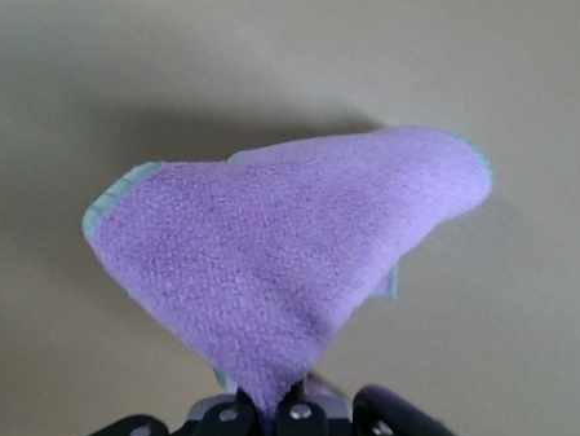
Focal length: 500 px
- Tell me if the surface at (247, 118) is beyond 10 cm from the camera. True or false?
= True.
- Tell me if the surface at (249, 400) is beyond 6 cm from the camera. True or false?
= True.
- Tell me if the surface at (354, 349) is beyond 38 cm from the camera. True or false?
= False.
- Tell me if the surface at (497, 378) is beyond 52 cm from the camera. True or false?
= False.
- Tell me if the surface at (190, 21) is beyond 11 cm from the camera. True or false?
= True.
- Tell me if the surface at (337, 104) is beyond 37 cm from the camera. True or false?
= False.
